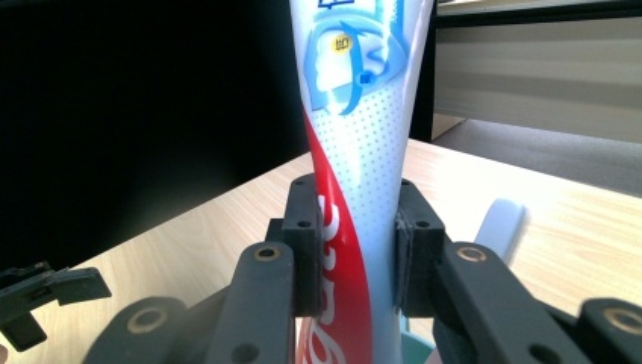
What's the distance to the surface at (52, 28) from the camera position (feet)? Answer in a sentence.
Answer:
From where the picture was taken, the surface at (52, 28) is about 2.3 feet away.
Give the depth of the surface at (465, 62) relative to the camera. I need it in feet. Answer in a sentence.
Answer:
Looking through the camera, the surface at (465, 62) is about 4.5 feet away.
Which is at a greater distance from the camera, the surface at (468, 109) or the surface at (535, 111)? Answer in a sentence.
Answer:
In this photo, of the surface at (468, 109) and the surface at (535, 111), the more distant one is the surface at (468, 109).
